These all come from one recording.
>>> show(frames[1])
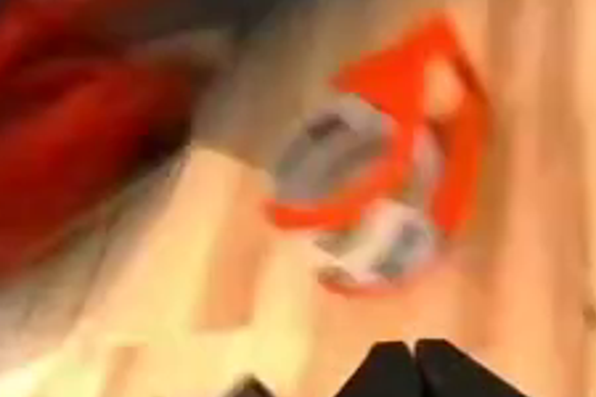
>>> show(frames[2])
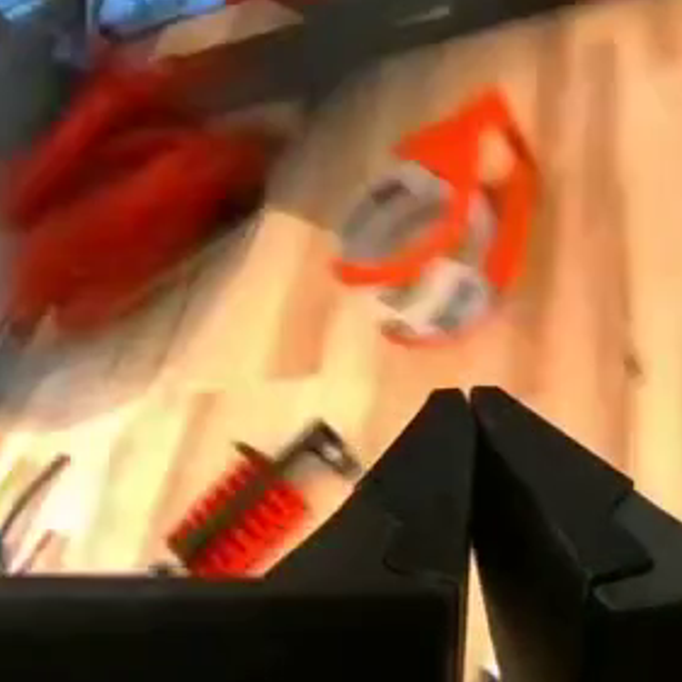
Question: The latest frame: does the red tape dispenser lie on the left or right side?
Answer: right

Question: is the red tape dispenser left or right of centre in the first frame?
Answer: right

